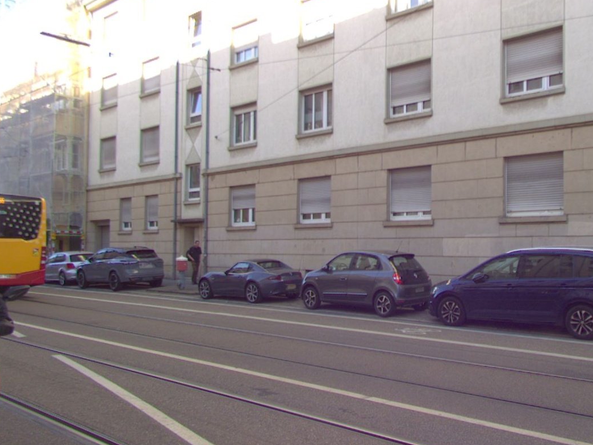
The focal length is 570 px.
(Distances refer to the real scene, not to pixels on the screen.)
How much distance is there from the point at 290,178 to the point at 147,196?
33.3ft

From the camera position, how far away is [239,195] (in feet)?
78.3

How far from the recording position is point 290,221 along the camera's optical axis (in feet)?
69.7

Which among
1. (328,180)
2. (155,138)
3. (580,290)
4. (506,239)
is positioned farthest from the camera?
(155,138)

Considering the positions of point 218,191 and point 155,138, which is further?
point 155,138

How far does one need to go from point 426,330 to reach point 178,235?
17.7m

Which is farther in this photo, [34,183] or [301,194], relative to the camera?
[34,183]

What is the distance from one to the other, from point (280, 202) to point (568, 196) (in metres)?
11.0

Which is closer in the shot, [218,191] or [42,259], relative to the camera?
[42,259]

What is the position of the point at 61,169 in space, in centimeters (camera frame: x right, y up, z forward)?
(-1222, 269, 3227)

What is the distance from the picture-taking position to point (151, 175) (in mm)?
28647

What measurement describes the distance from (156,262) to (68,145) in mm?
12977

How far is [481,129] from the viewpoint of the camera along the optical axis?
15.5 meters

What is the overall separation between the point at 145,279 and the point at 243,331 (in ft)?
41.7

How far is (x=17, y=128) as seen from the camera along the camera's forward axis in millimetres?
35861

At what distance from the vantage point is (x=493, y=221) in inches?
598

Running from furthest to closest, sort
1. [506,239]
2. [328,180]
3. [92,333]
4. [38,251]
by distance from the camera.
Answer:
[328,180]
[38,251]
[506,239]
[92,333]

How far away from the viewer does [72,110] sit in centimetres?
3411

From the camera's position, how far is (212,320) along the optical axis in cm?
1252

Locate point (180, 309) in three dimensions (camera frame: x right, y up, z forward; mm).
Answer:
(-2974, -2228, 15514)

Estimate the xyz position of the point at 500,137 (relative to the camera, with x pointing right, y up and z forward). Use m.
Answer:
(5.62, 2.30, 15.09)

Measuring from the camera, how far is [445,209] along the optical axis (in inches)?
644

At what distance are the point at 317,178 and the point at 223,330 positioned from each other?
1037 centimetres
